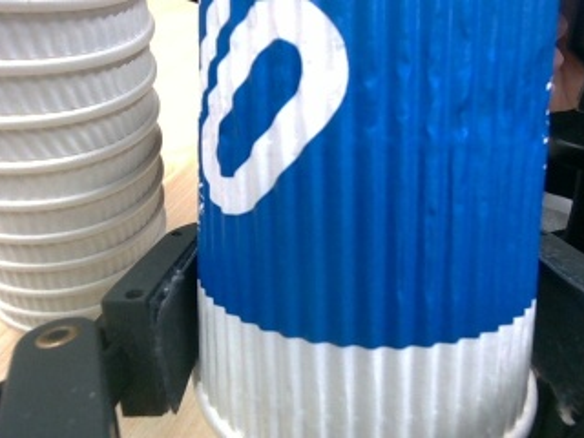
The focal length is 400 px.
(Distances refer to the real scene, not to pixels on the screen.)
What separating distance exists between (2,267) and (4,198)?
3.5 centimetres

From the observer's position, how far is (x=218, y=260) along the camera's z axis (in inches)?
2.50

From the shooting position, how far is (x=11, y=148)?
11.4 cm

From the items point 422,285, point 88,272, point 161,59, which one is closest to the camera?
point 422,285

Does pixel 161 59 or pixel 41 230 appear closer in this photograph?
pixel 41 230

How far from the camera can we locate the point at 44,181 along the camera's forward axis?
12.4 centimetres

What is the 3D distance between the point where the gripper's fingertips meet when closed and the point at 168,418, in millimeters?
111

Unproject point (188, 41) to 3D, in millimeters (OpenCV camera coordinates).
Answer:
(-115, -200, 451)

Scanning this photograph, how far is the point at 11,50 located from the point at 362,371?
108 millimetres

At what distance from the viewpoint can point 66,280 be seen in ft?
0.511

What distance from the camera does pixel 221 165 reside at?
0.060 m

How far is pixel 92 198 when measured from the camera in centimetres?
13.5

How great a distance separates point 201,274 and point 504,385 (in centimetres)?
5.2

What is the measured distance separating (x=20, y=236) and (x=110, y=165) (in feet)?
0.123

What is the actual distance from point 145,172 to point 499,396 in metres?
0.136

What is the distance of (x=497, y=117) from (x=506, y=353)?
0.115ft

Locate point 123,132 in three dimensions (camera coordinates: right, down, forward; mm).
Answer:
(-55, -28, 133)

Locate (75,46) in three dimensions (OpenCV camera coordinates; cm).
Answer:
(-5.6, -4.5, 10.6)

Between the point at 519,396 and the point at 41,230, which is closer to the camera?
the point at 519,396

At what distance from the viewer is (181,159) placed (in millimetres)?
286

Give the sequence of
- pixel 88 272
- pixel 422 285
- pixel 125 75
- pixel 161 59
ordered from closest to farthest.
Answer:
1. pixel 422 285
2. pixel 125 75
3. pixel 88 272
4. pixel 161 59

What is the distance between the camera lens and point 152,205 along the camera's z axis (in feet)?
0.554

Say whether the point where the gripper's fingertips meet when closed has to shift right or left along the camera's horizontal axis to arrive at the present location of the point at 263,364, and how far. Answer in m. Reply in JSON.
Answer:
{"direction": "left", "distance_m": 0.021}

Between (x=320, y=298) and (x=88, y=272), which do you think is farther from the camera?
(x=88, y=272)

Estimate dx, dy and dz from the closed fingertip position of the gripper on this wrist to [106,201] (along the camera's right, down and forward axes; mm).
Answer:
(-81, -14, 30)

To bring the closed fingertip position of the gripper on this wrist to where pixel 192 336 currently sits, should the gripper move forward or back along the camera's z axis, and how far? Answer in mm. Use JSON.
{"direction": "back", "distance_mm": 32}

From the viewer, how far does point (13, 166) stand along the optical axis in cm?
11.6
